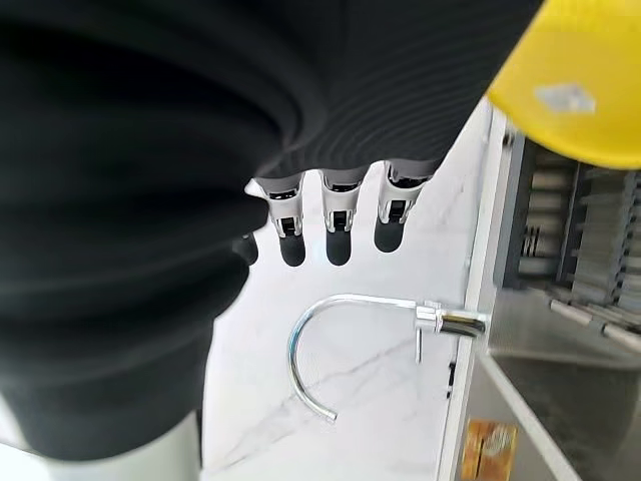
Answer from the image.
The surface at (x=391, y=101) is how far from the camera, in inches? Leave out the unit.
2.9
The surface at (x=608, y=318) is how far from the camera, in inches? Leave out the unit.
11.1
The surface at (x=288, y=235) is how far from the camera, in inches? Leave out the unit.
7.2
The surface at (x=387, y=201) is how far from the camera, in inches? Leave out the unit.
6.7
